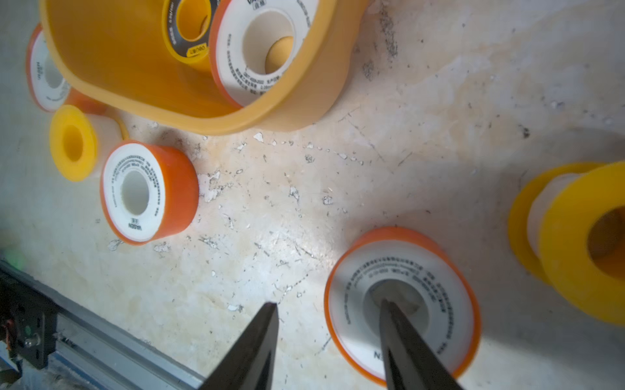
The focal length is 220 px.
Question: A cursor meant for the white-faced sealing tape spool at (x=250, y=23) was placed on the yellow spool at (x=571, y=262) by mistake. Which direction, as seen in this photo, corrects it: right or left?
Answer: left

Question: Swiping on a touchscreen showing this image from the yellow spool at (x=571, y=262) straight over to the white-faced sealing tape spool at (x=250, y=23), would the swipe go left or right?
Answer: left

Question: Subtracting the camera distance of the white-faced sealing tape spool at (x=250, y=23) from that of the yellow spool at (x=571, y=262), is the result positive or negative?
Answer: negative

